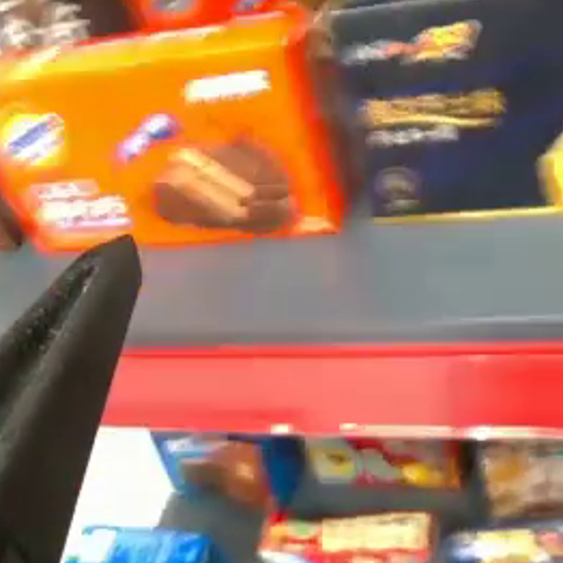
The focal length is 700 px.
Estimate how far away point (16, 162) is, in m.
0.34
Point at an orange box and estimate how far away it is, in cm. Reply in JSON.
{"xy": [153, 136], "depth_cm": 31.6}
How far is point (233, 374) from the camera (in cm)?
29.6
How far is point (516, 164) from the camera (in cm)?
30.1
